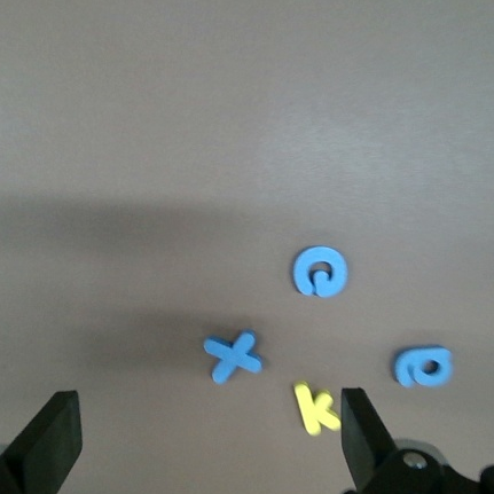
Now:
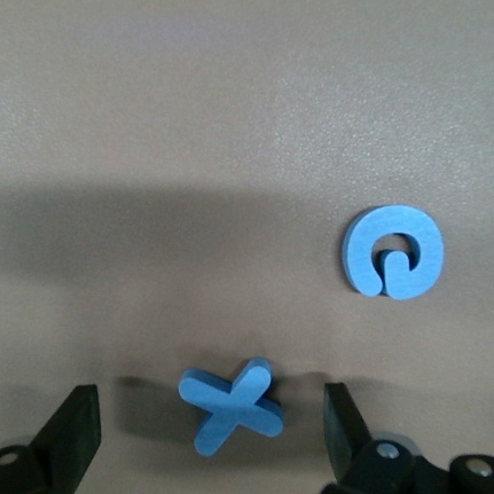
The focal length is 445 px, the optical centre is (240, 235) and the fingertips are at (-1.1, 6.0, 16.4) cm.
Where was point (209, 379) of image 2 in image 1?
[220, 340]
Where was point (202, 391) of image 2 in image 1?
[216, 347]
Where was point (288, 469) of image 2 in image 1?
[263, 389]
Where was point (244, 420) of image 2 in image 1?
[240, 363]
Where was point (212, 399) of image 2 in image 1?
[222, 351]
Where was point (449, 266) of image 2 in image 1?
[351, 278]
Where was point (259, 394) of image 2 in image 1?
[248, 349]
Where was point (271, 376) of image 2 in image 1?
[254, 338]
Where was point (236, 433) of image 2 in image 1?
[236, 370]
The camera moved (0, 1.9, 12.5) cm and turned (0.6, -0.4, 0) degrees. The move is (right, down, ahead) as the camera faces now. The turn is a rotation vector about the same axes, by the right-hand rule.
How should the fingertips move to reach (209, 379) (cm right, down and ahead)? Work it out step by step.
In image 1: (220, 340)
Lens distortion: small
With the camera's turn undone = (220, 340) rotated by (-0.6, 0.4, 0) degrees = (223, 345)
Shift in y = 345 - 379 = -34 px
Pixels from centre = 345 - 235 = 110 px
Depth = (focal length * move down - pixels from centre * move ahead) / shift = (445 * 1.9 - 110 * 12.5) / (-34) = (845.5 - 1375) / (-34) = -529.5 / (-34) = 15.6 cm
Right of the camera = (x - centre x) * depth / focal length = (209 - 240) * 15.6 / 445 = -1.1 cm
Down from the camera = (y - centre y) * depth / focal length = (379 - 235) * 15.6 / 445 = 5.0 cm
From the fingertips = (right, down, depth) - fingertips = (-1.1, 5.0, 15.6) - (-1.1, 6.0, 16.4) = (0.0, -1.0, -0.8) cm
Between the fingers? yes
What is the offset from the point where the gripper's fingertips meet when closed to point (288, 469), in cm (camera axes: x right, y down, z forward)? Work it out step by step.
In image 1: (263, 389)
Lens distortion: small
With the camera's turn undone = (263, 389) rotated by (-0.6, 0.4, 0) degrees = (266, 394)
Shift in y = 394 - 469 = -75 px
Pixels from centre = 394 - 235 = 159 px
Depth = (focal length * move down - pixels from centre * move ahead) / shift = (445 * 1.9 - 159 * 12.5) / (-75) = (845.5 - 1987.5) / (-75) = -1142 / (-75) = 15.2 cm
Right of the camera = (x - centre x) * depth / focal length = (288 - 240) * 15.2 / 445 = 1.6 cm
Down from the camera = (y - centre y) * depth / focal length = (469 - 235) * 15.2 / 445 = 8.0 cm
From the fingertips = (right, down, depth) - fingertips = (1.6, 8.0, 15.2) - (-1.1, 6.0, 16.4) = (2.7, 2.0, -1.2) cm
Between the fingers? no
